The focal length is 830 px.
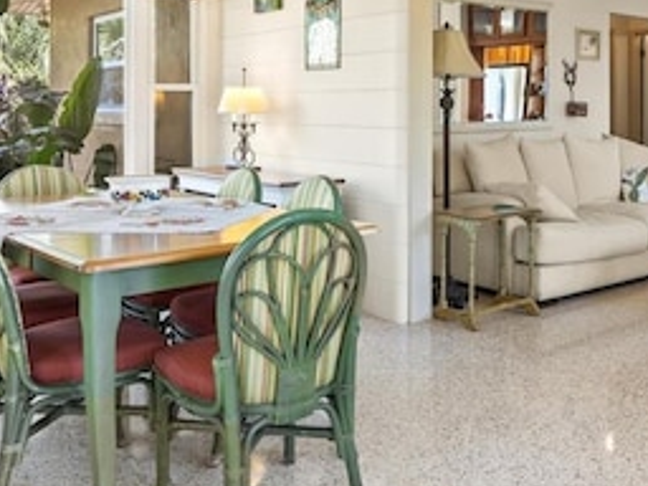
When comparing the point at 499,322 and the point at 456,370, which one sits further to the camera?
the point at 499,322

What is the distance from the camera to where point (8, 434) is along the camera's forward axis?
2632mm

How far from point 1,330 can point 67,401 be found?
0.30m

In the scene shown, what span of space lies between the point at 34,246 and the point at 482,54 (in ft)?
14.7

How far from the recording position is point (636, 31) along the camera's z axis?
8179mm

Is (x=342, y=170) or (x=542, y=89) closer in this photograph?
(x=342, y=170)

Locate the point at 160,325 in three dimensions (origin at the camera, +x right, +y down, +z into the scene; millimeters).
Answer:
(-640, 315, 3563)

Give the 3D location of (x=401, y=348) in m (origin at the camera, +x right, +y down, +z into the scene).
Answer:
(0.42, 0.53, 4.40)

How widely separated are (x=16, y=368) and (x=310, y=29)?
130 inches

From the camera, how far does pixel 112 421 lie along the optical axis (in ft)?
8.37

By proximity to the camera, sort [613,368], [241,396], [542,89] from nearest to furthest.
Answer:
1. [241,396]
2. [613,368]
3. [542,89]

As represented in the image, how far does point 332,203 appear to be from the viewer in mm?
2990

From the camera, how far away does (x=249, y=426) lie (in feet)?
8.28

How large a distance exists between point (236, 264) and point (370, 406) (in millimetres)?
1501

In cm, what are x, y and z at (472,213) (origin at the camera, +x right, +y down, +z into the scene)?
(88, -17, 481)

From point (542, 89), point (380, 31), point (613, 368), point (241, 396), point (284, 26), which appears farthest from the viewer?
point (542, 89)

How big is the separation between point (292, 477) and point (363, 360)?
4.22 ft

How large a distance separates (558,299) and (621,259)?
610 mm

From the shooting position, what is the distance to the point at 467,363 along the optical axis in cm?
411

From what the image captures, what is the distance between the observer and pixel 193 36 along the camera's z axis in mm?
6251

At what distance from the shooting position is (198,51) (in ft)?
20.5

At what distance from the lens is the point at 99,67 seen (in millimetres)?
6091

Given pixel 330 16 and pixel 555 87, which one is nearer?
pixel 330 16
